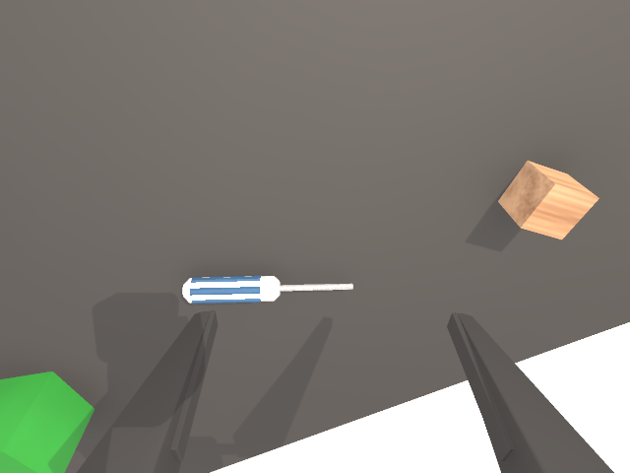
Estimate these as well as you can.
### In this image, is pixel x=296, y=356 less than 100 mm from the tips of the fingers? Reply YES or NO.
NO.

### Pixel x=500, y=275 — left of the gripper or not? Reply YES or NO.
NO.

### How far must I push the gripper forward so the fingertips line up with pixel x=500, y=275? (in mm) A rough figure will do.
71

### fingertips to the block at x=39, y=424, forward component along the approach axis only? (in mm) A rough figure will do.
37

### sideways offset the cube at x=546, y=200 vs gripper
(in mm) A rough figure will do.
right: 91

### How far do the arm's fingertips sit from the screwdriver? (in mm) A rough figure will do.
82

